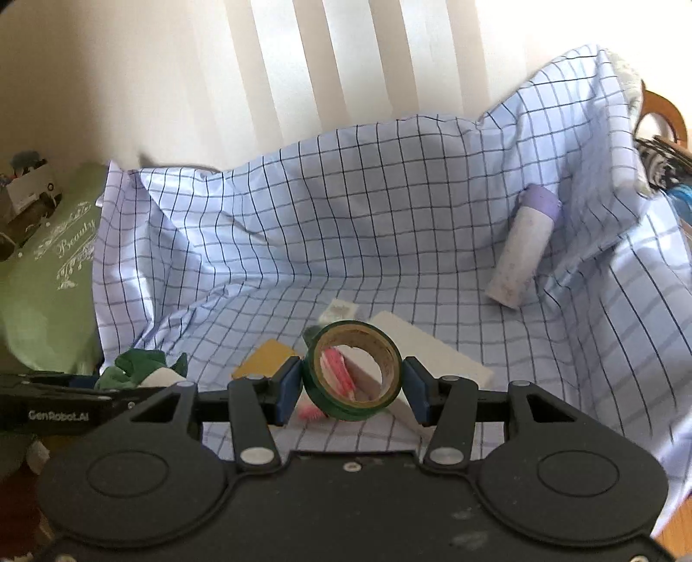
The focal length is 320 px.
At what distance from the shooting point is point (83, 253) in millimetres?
429

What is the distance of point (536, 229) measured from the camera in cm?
40.9

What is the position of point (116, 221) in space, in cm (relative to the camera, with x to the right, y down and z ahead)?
(-46.2, -12.4, 49.3)

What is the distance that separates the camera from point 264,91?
0.501 meters

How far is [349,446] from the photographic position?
1.055 feet

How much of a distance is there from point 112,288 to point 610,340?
71.6 cm

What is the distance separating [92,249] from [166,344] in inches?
9.05

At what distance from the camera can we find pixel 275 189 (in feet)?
1.768

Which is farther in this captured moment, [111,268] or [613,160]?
[111,268]

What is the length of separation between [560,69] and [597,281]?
1.180 feet

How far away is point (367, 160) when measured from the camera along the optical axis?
1.640 ft

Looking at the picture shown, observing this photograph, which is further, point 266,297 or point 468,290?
point 266,297

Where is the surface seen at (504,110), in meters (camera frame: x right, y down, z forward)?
(0.236, -0.276, 0.415)

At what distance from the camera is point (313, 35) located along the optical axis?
17.03 inches

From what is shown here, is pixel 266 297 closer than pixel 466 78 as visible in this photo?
No

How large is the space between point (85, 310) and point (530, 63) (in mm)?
860

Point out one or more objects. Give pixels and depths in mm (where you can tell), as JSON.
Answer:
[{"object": "cloth", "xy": [346, 208], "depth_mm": 542}, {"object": "green cushion", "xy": [48, 277]}]

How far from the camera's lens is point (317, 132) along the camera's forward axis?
54.2 cm
